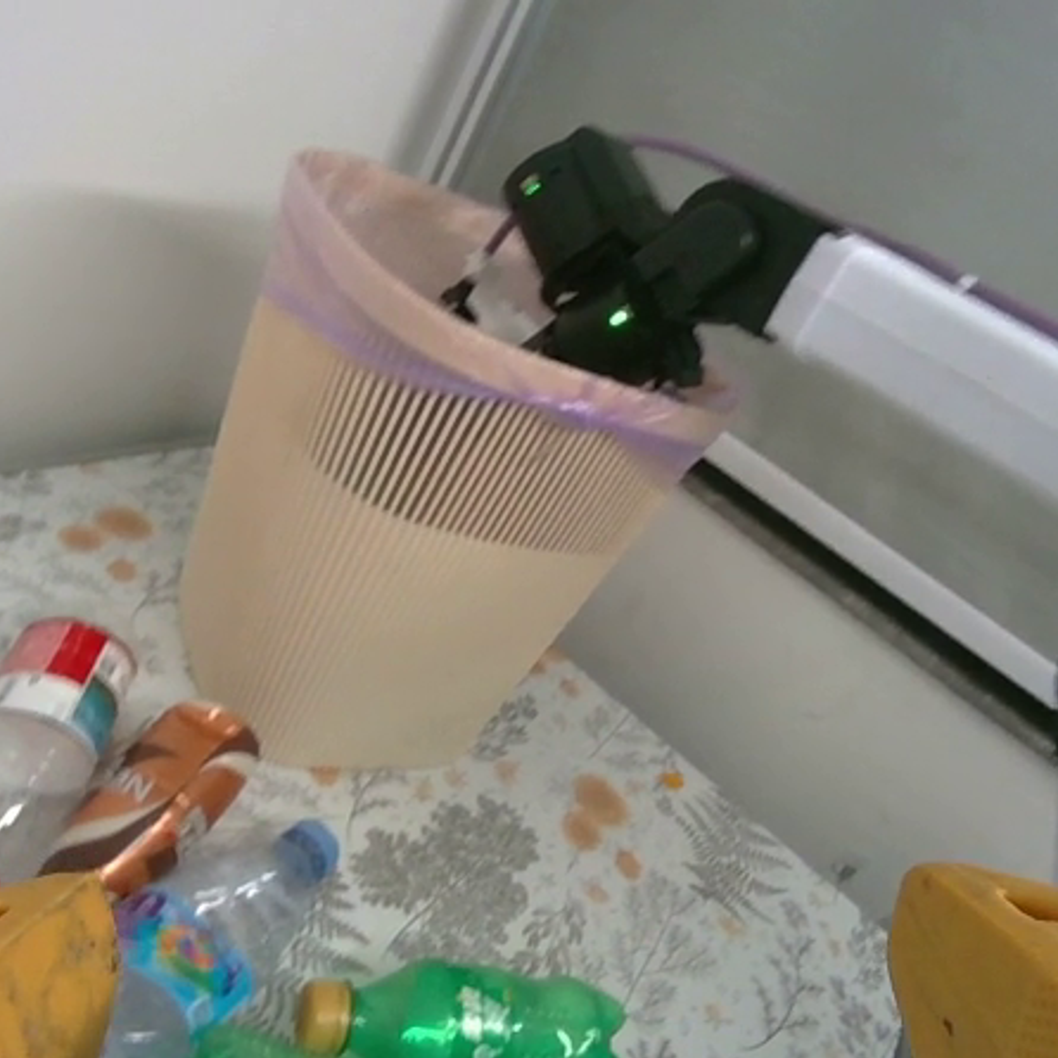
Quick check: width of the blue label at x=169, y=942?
3.2 cm
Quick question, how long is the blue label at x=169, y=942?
6.7 cm, roughly.
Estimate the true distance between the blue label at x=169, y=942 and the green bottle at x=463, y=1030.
Best guess: 13.5 cm.
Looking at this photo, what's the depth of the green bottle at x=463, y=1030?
41.6 cm from the camera.
